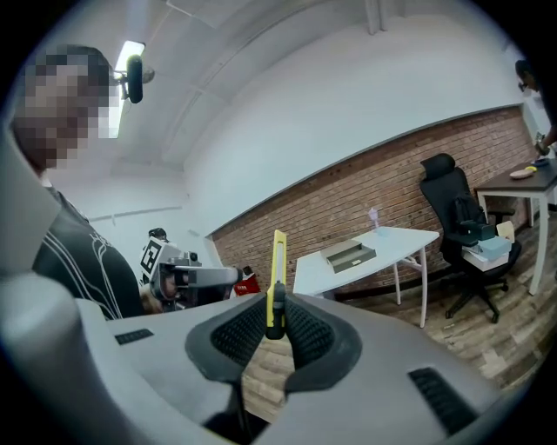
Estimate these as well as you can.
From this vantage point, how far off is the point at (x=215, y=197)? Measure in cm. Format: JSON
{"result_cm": 183.9}
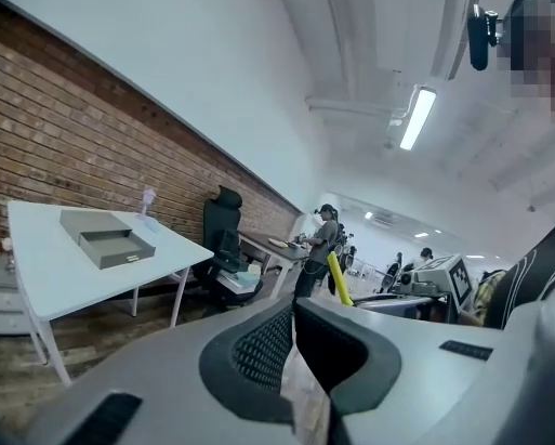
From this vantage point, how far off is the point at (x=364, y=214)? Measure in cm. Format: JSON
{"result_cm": 444.7}
